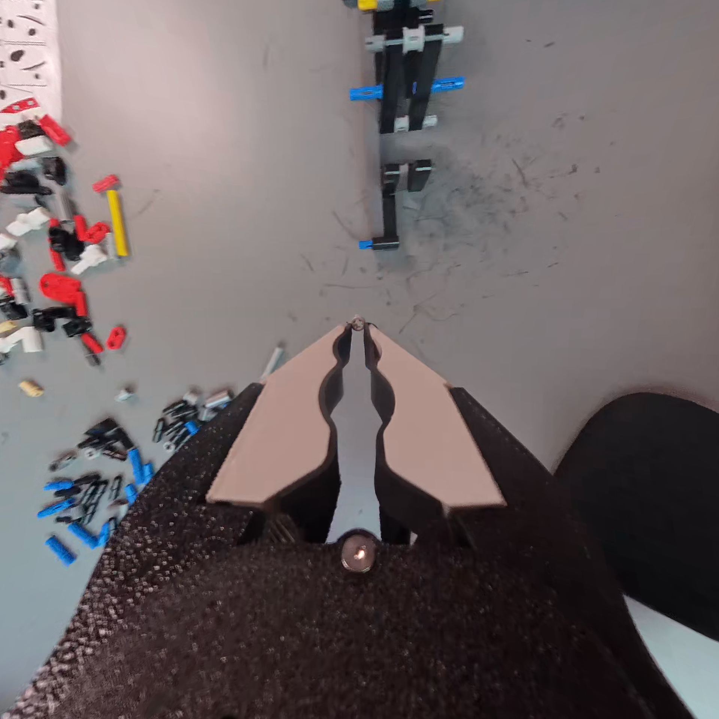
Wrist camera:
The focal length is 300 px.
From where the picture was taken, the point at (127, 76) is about 7.3 in away.
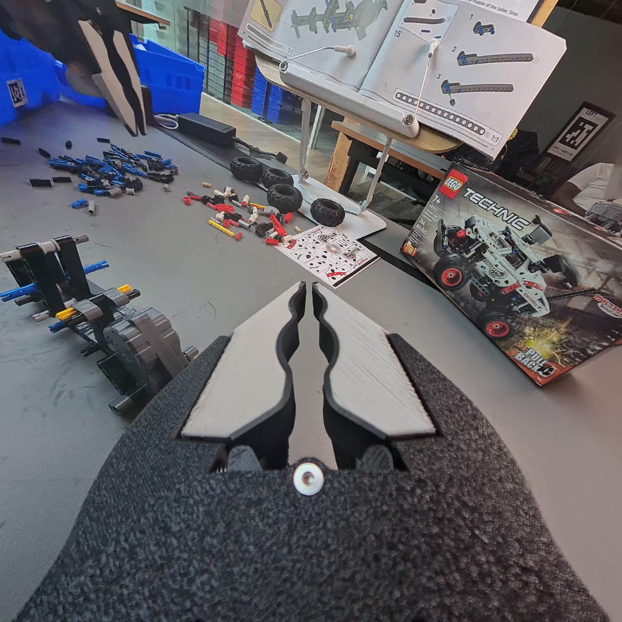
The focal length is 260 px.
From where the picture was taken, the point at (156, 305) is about 8.6 in away.
